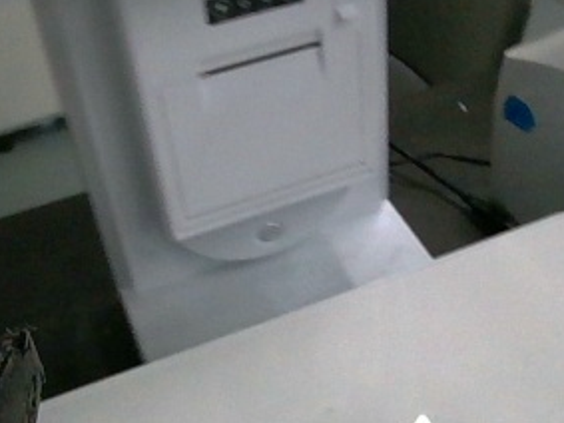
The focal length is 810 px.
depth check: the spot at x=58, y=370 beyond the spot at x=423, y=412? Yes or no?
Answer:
Yes
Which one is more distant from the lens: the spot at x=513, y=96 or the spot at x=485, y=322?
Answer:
The spot at x=513, y=96
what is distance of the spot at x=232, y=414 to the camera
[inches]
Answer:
Approx. 15.5 inches
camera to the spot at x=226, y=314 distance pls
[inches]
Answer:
Approx. 18.1 inches
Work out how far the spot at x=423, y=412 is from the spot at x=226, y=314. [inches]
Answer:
Approx. 5.1 inches
